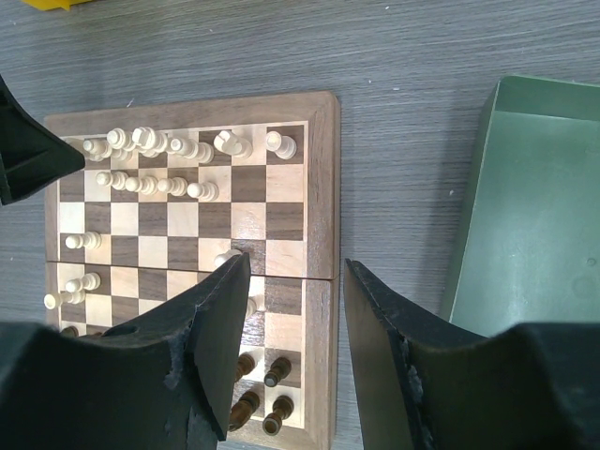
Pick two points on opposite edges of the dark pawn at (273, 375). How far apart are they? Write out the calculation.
Real span ≈ 2.6 cm
Endpoints: (265, 384), (288, 360)
Span in the image = √((288 - 265)² + (384 - 360)²) = 33 px
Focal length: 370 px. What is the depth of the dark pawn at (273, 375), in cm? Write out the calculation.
Distance from the camera = focal length × real span / span in the image = 370 × 2.6 / 33 = 29.2 cm
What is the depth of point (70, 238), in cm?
31.3
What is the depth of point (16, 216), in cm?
40.0
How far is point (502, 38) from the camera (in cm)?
26.2
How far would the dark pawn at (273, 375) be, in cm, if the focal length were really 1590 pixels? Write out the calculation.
Distance from the camera = focal length × real span / span in the image = 1590 × 2.6 / 33 = 125.3 cm
